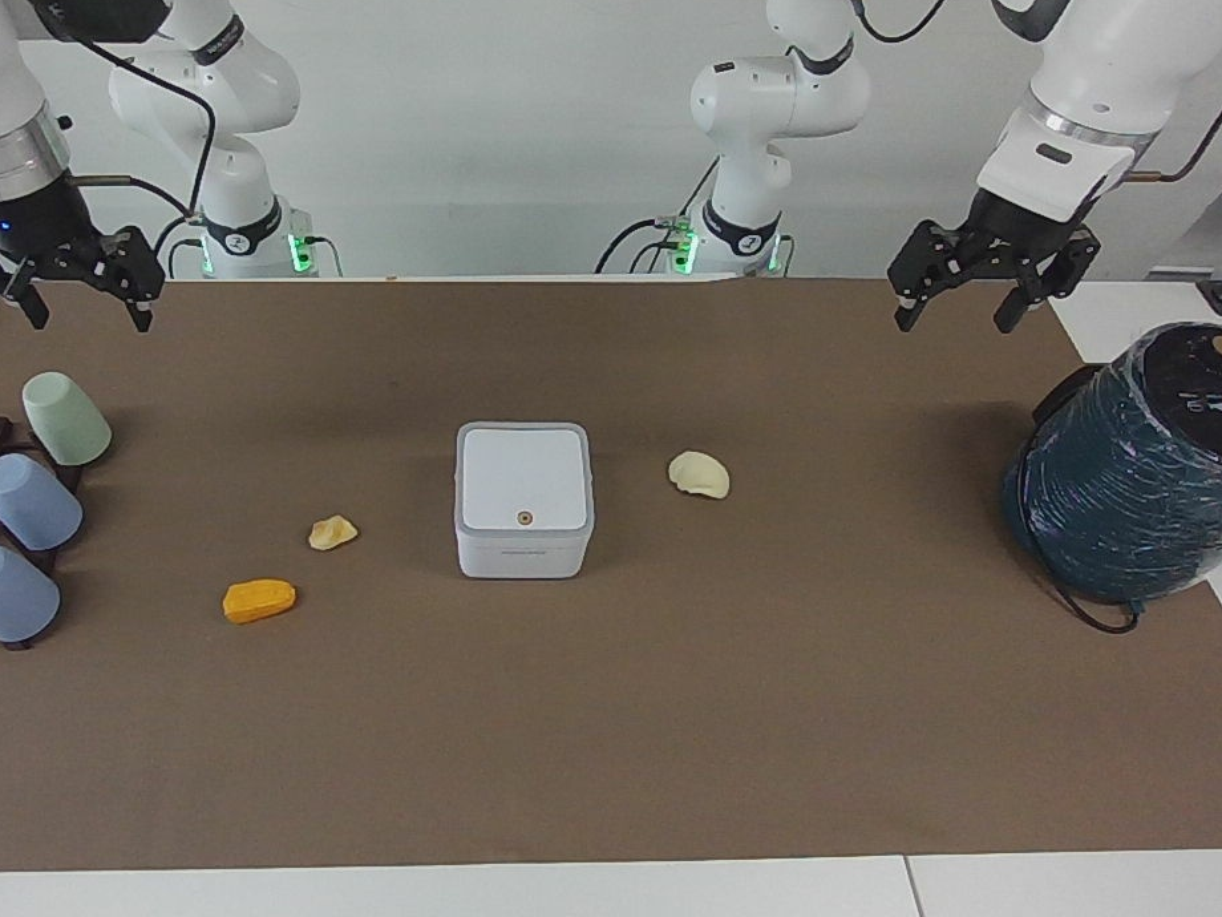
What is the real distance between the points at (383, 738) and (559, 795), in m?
0.190
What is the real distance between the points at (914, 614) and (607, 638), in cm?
35.8
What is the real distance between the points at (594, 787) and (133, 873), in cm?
44.9
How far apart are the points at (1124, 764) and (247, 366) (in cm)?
113.5
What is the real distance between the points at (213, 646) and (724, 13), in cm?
143.9
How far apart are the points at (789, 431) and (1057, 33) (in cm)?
60.0
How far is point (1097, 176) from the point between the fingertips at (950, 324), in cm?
20.8
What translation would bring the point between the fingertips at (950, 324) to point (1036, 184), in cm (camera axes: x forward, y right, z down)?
-19.2, -4.9, -6.5
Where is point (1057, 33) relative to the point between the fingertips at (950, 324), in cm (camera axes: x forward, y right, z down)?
-18.3, -2.9, -16.8
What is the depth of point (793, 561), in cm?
97.4
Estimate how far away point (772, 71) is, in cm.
111.1
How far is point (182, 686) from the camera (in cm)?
87.3
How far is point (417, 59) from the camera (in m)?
1.613
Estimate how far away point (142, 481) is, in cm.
102.1
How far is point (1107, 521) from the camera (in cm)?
87.5
